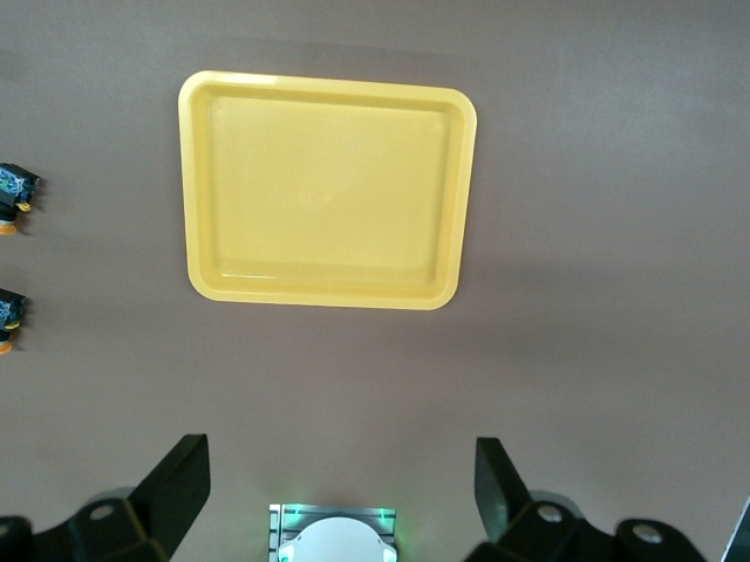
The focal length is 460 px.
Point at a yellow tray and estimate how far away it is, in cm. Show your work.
Pixel: (326, 186)
Edges: (183, 183), (466, 202)
Apparent span = √((466 − 183)² + (202 − 183)²) = 284 px
Actual span ≈ 33.1 cm
Distance = focal length × actual span ÷ apparent span = 460 × 33.1 ÷ 284 = 53.6 cm
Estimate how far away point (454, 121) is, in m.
0.531
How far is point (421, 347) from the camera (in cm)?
62.5
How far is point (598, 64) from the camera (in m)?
0.528
